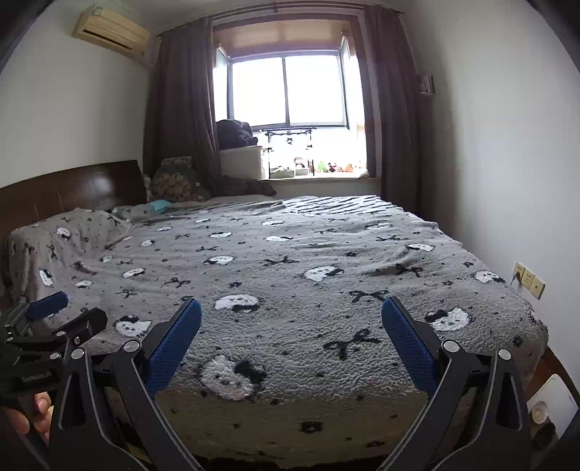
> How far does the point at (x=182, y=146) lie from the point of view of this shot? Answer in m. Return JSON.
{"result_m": 1.73}
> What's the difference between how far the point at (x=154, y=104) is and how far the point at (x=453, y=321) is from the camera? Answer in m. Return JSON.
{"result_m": 1.28}
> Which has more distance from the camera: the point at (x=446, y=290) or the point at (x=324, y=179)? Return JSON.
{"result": "point at (x=324, y=179)"}
